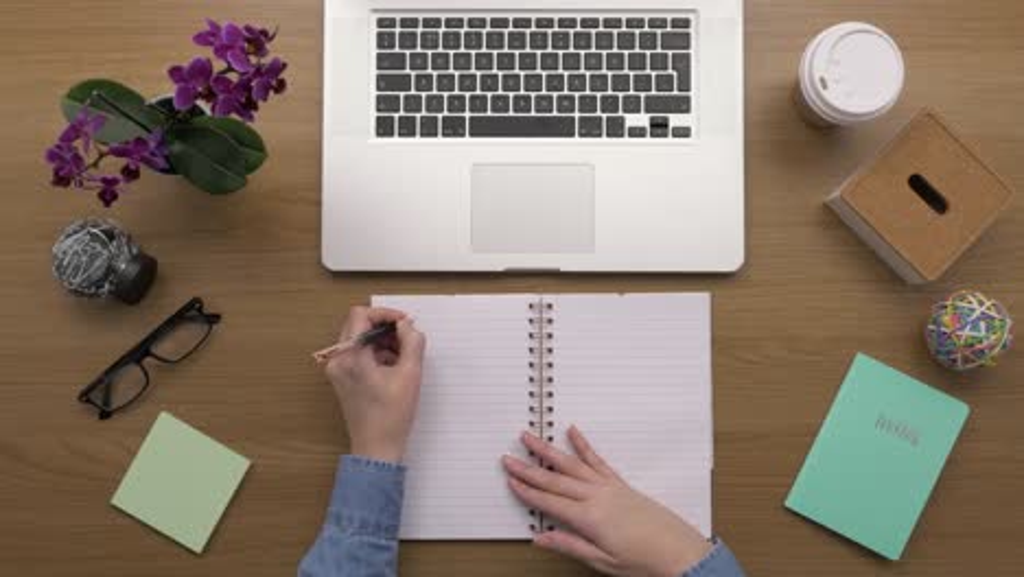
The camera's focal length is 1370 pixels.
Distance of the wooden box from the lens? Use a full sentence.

The z-distance from the camera to the wooden box is 115.3 cm.

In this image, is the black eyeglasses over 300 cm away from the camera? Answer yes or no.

No.

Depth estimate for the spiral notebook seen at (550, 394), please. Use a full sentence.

The spiral notebook seen at (550, 394) has a depth from the camera of 117.6 cm.

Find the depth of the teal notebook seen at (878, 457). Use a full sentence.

In this image, the depth of the teal notebook seen at (878, 457) is roughly 117.1 cm.

